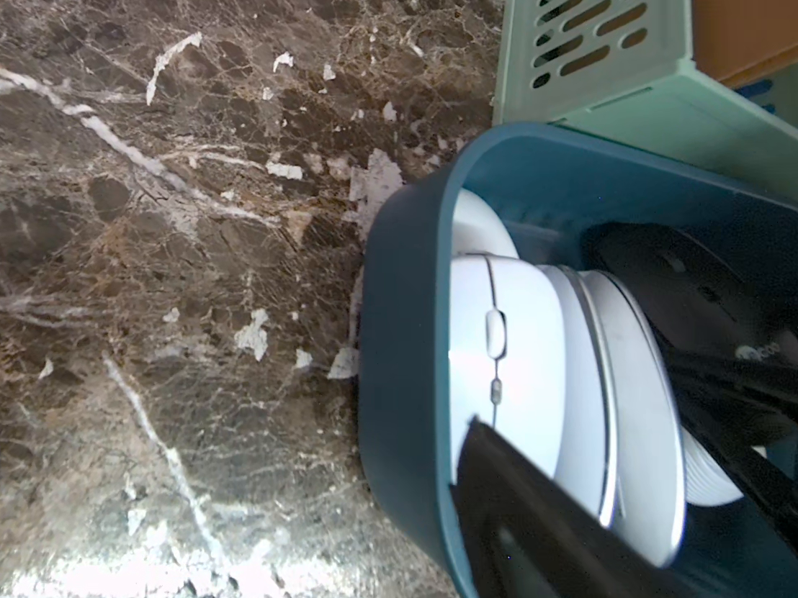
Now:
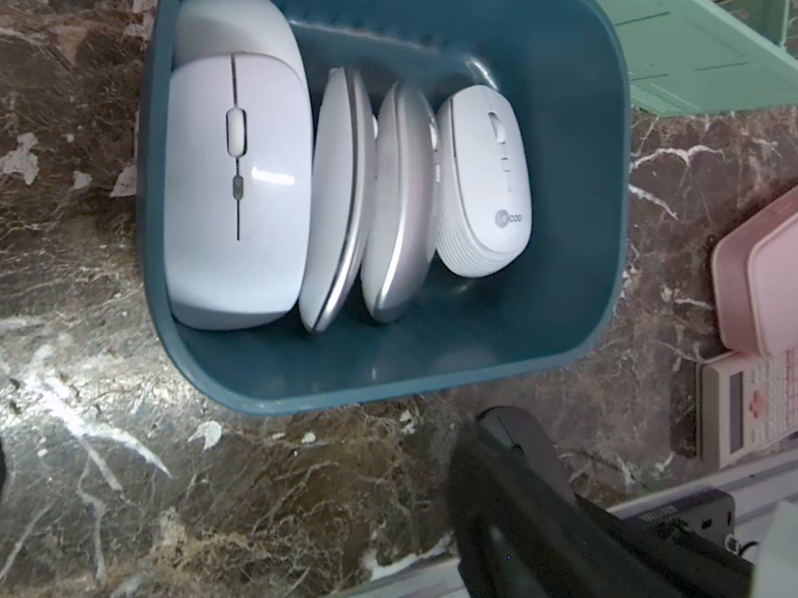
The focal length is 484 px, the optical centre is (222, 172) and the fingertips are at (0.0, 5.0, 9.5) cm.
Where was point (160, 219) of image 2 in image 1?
[445, 423]
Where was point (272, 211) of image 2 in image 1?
[526, 418]
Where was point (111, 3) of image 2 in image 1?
[332, 192]
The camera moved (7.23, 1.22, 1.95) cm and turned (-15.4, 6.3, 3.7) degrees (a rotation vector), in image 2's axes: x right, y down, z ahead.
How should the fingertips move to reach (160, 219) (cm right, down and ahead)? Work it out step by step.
Match in image 1: (445, 423)
Lens distortion: small
With the camera's turn undone = (445, 423) rotated by (15.4, -6.3, -3.7) degrees = (377, 257)
Disparity in x = 377 − 160 = 217 px
Pixels from centre = 377 − 222 = 155 px
Depth = (focal length × move right − pixels from centre × move ahead) ÷ disparity = (484 × 7.23 − 155 × 1.95) ÷ 217 = (3499.32 − 302.25) ÷ 217 = 3197.07 ÷ 217 = 14.7 cm
Right of the camera = (x − centre x) × depth ÷ focal length = (160 − 222) × 14.7 ÷ 484 = -1.9 cm
Down from the camera = (y − centre y) × depth ÷ focal length = (219 − 172) × 14.7 ÷ 484 = 1.4 cm
Offset = (right, down, depth) − fingertips = (-1.9, 1.4, 14.7) − (0.0, 5.0, 9.5) = (-1.9, -3.6, 5.2) cm
If I closed now, would that point be between the fingertips? no
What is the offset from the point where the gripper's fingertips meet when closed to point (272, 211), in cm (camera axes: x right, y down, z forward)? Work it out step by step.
Match in image 1: (526, 418)
Lens distortion: small
With the camera's turn undone = (526, 418) rotated by (15.4, -6.3, -3.7) degrees = (444, 247)
Disparity in x = 444 − 272 = 172 px
Pixels from centre = 444 − 222 = 222 px
Depth = (focal length × move right − pixels from centre × move ahead) ÷ disparity = (484 × 7.23 − 222 × 1.95) ÷ 172 = (3499.32 − 432.9) ÷ 172 = 3066.42 ÷ 172 = 17.8 cm
Right of the camera = (x − centre x) × depth ÷ focal length = (272 − 222) × 17.8 ÷ 484 = 1.8 cm
Down from the camera = (y − centre y) × depth ÷ focal length = (211 − 172) × 17.8 ÷ 484 = 1.4 cm
Offset = (right, down, depth) − fingertips = (1.8, 1.4, 17.8) − (0.0, 5.0, 9.5) = (1.8, -3.6, 8.3) cm
If I closed now, would that point be between the fingertips? no
